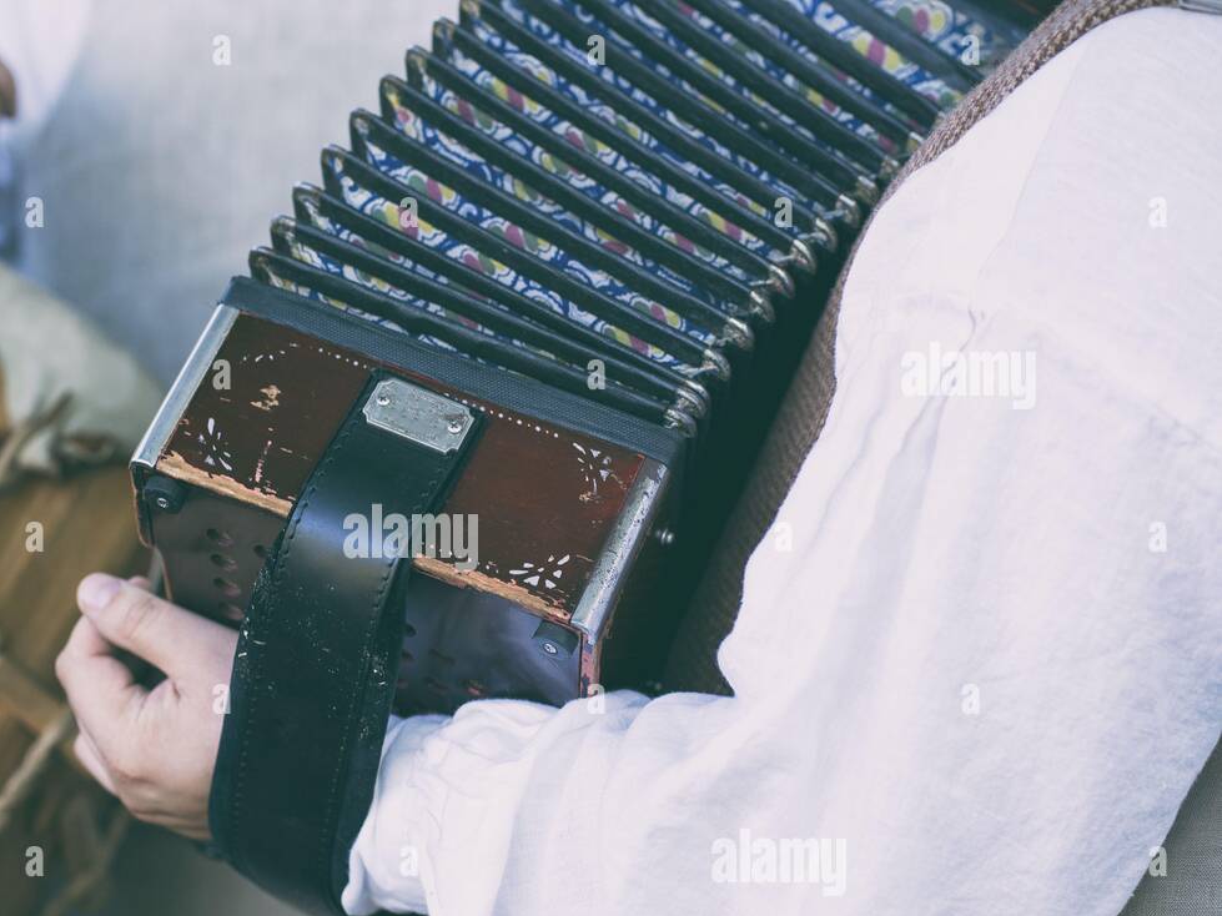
Input: For the log: distance between the metal name plate at [417, 414] and the metal edge trim at [619, 552]? I need it in cm. Just the number.
Output: 8.9
Input: The metal name plate at [417, 414] — depth? I need it in cm. Just the number.
Output: 70.0
Input: Quick one: depth of the metal edge trim at [619, 552]? I need it in cm. Just the number.
Output: 67.8
